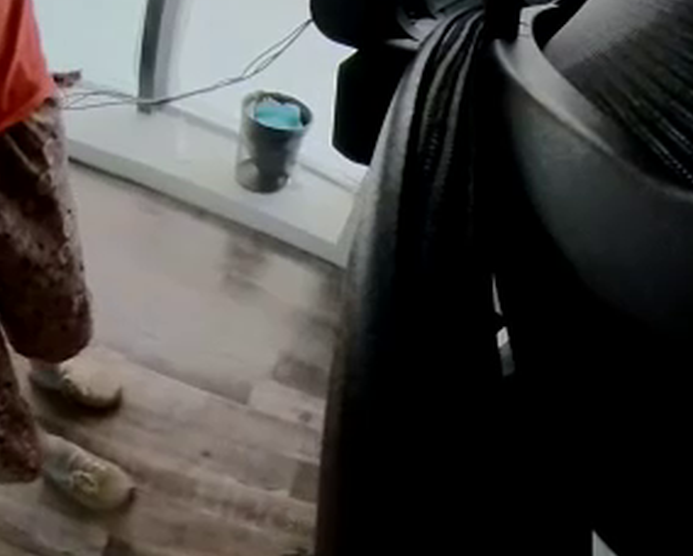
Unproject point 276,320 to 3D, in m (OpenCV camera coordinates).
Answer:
(-0.215, 0.125, 1.183)

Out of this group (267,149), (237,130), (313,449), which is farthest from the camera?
(237,130)

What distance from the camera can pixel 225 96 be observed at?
150.5 cm

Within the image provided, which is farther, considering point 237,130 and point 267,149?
point 237,130

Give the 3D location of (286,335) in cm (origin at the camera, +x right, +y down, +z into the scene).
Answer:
(-18.5, 16.8, 116.1)

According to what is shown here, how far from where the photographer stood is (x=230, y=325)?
112.4 centimetres

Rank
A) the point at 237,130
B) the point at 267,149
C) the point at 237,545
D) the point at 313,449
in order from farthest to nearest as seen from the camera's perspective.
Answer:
the point at 237,130 > the point at 267,149 > the point at 313,449 > the point at 237,545

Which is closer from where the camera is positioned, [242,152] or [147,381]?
[147,381]

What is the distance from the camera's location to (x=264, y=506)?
812mm

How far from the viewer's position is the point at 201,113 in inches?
61.25

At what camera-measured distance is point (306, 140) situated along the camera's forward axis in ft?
4.95

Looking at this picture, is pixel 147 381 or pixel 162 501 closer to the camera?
pixel 162 501

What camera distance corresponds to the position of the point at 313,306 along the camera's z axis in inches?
49.75

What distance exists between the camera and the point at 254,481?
0.85 metres

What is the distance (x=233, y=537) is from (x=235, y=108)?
1.47 metres

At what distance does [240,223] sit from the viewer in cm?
138.9

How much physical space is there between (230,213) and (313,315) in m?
0.47

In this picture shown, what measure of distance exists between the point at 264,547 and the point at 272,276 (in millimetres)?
815

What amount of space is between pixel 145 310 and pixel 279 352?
403 millimetres

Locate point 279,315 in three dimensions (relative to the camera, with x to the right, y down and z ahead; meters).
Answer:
(-0.210, 0.112, 1.197)

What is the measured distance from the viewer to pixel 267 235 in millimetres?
1401

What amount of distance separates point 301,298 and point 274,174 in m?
0.43

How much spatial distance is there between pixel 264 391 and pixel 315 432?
182 mm
